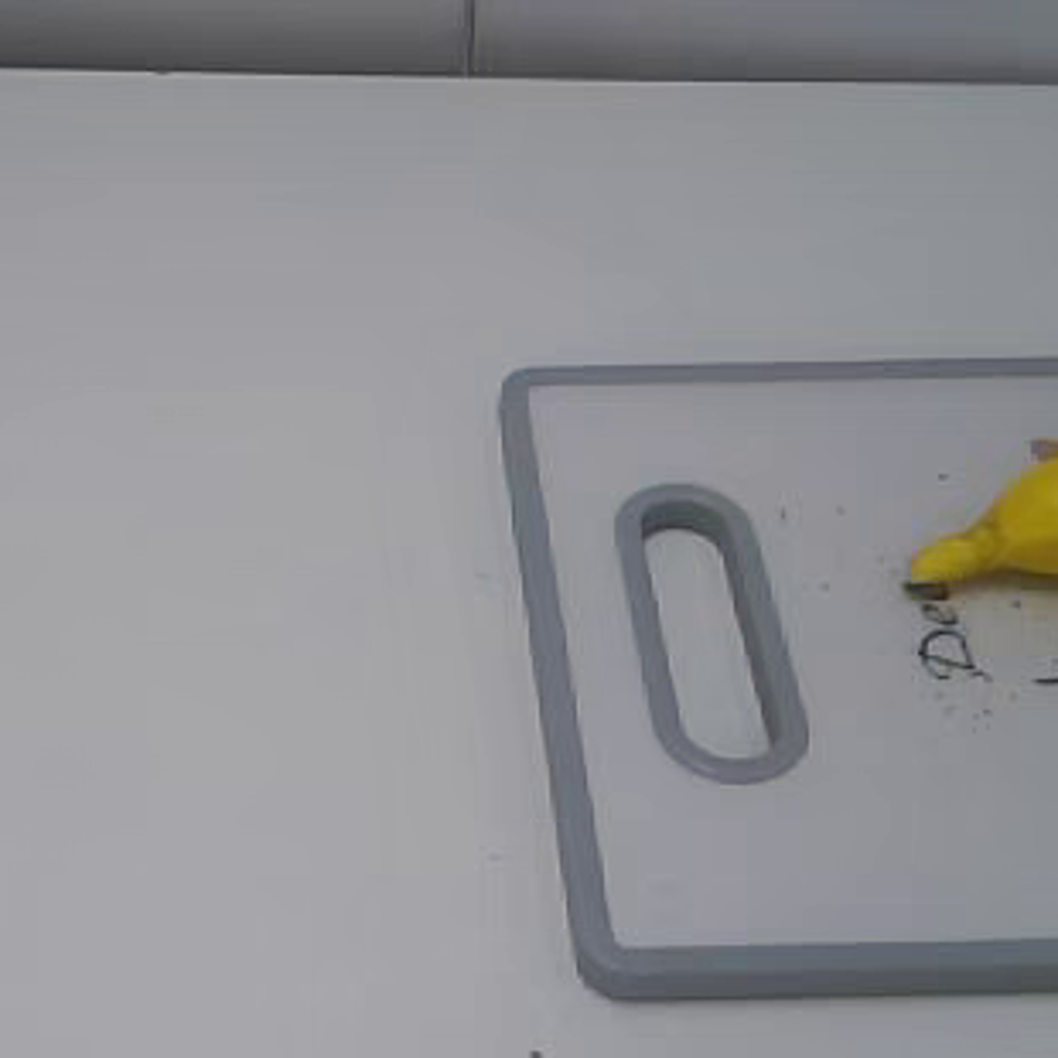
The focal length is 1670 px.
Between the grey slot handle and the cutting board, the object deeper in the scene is the grey slot handle.
